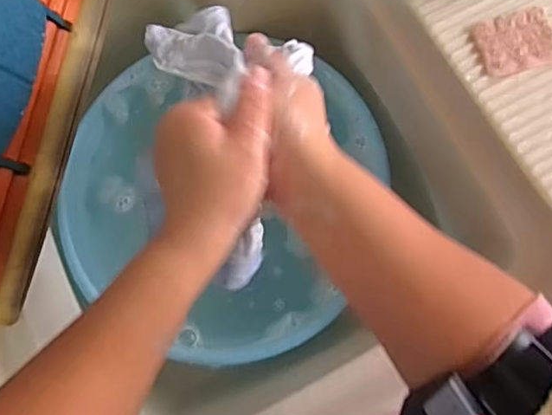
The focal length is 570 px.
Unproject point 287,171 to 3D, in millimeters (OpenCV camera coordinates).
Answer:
(7, -24, 348)

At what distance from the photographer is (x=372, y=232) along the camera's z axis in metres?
0.334

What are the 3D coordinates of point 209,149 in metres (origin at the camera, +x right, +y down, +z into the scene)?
(-0.038, -0.035, 0.325)

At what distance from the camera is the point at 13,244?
19.25 inches

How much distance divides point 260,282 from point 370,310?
25.3 centimetres

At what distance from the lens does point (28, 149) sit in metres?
0.488

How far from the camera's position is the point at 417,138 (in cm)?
59.1

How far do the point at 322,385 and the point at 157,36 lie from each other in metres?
0.305

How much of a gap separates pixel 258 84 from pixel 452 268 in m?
0.154

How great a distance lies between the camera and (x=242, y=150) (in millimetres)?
326

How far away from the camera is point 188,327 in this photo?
583mm

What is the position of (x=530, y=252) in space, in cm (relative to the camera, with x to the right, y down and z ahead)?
(21.2, 3.4, 48.5)

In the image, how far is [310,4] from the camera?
24.67 inches

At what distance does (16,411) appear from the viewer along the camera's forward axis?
0.317 metres

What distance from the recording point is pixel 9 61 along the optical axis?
0.447 m

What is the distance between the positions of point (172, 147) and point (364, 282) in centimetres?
13.7
